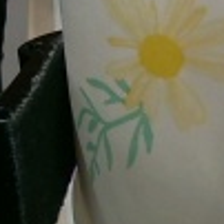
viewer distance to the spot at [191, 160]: 0.077 m
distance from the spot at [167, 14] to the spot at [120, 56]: 0.011 m
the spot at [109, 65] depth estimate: 0.079 m
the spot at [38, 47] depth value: 0.105 m
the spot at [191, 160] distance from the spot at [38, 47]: 0.045 m
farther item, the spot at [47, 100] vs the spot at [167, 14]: the spot at [47, 100]
